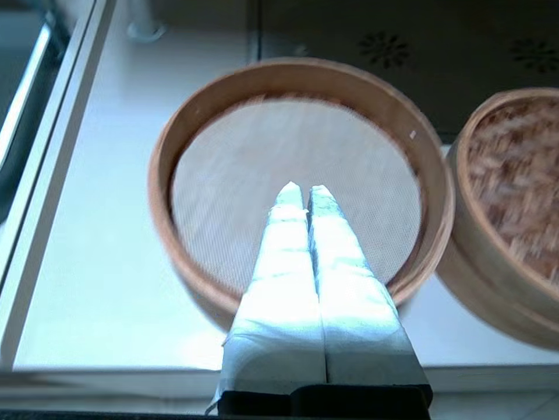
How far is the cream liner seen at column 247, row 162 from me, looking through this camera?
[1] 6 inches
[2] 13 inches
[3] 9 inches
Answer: [2]
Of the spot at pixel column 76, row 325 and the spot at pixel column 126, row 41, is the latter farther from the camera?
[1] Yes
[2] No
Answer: [1]
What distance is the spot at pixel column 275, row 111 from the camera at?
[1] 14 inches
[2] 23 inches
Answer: [1]
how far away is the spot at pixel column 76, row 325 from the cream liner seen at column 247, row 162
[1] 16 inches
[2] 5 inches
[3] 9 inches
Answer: [3]
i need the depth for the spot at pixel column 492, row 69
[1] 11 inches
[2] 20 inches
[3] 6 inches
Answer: [2]
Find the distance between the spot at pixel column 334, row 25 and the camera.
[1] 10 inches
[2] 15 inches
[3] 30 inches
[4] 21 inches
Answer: [4]
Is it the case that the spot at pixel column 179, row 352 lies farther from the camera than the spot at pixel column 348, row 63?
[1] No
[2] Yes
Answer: [1]
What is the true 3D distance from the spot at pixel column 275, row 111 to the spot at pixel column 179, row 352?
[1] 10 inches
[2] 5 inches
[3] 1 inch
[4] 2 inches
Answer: [1]
